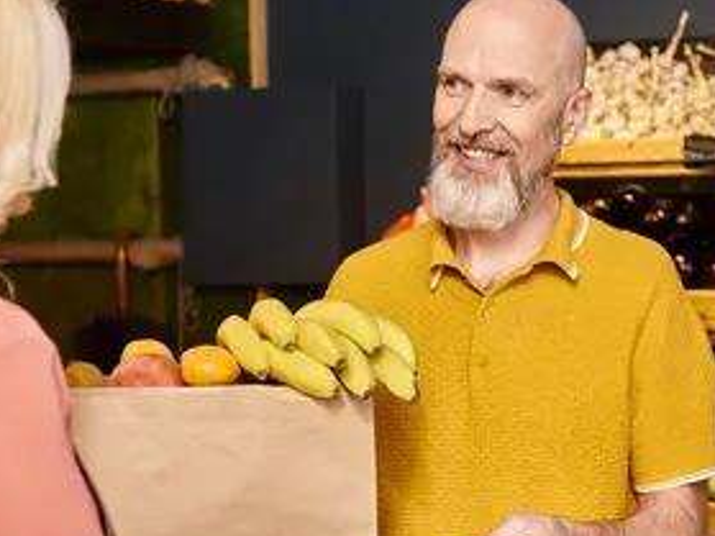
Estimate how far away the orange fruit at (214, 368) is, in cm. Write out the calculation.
Endpoints: (179, 366), (240, 366)
Physical size ≈ 7.2 cm
Apparent size = 240 - 179 = 61 px
Focal length ≈ 2080 px
Depth = focal length × physical size / apparent size = 2080 × 7.2 / 61 = 245.5 cm
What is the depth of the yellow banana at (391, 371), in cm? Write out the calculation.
Endpoints: (371, 357), (416, 398)
Physical size ≈ 7.4 cm
Apparent size = √((416 - 371)² + (398 - 357)²) = 61 px
Depth = focal length × physical size / apparent size = 2080 × 7.4 / 61 = 252.3 cm
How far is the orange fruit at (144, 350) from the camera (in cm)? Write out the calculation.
Endpoints: (119, 358), (175, 357)
Physical size ≈ 6.7 cm
Apparent size = √((175 - 119)² + (358 - 357)²) = 56 px
Depth = focal length × physical size / apparent size = 2080 × 6.7 / 56 = 248.9 cm
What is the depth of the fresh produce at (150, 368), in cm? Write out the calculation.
Endpoints: (108, 377), (181, 377)
Physical size ≈ 8.6 cm
Apparent size = 181 - 108 = 73 px
Depth = focal length × physical size / apparent size = 2080 × 8.6 / 73 = 245.0 cm
